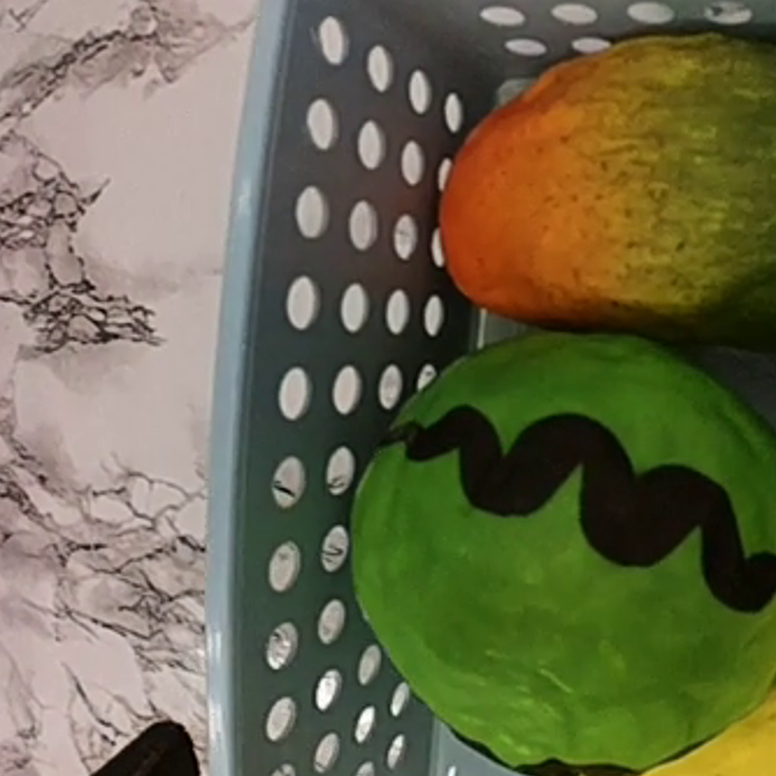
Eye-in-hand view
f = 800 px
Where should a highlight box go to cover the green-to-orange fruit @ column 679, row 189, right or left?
right
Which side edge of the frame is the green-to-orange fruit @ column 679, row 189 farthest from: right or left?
left
